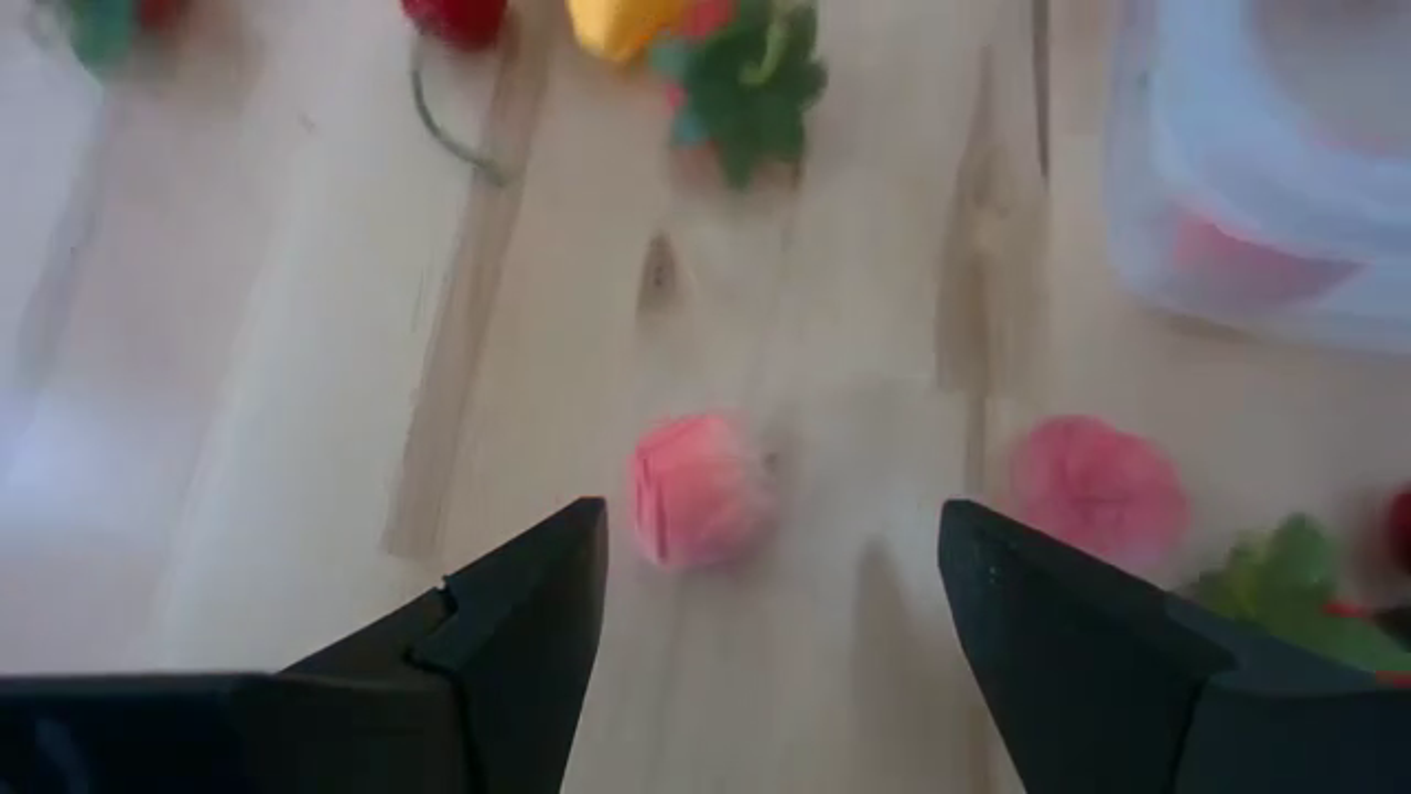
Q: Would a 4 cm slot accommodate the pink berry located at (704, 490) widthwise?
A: yes
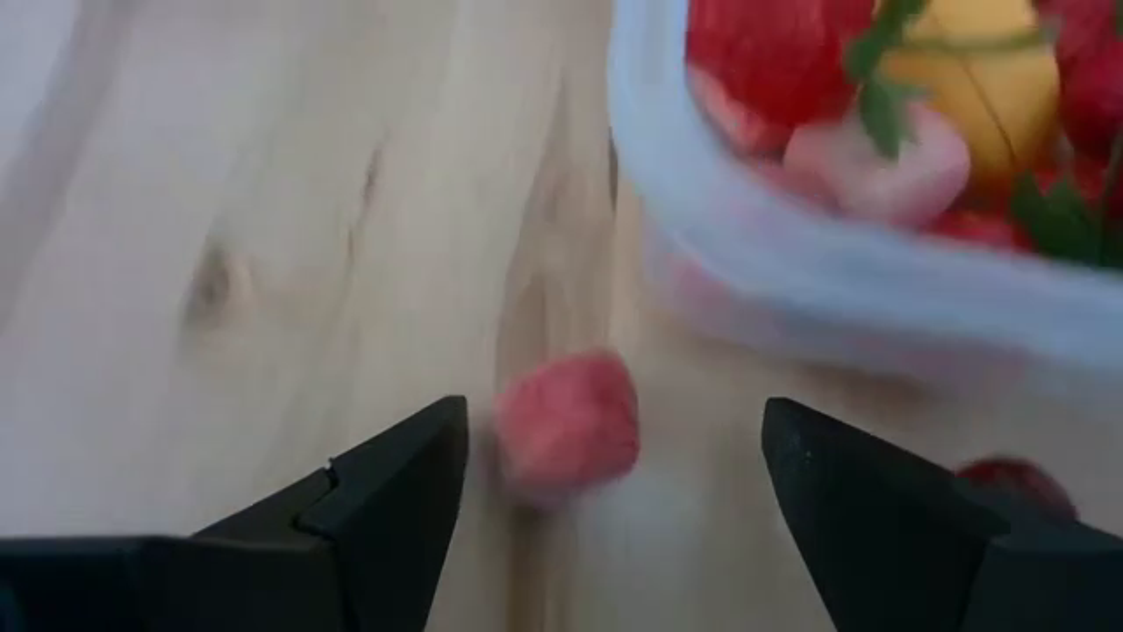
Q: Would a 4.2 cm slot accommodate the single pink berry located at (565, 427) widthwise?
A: yes
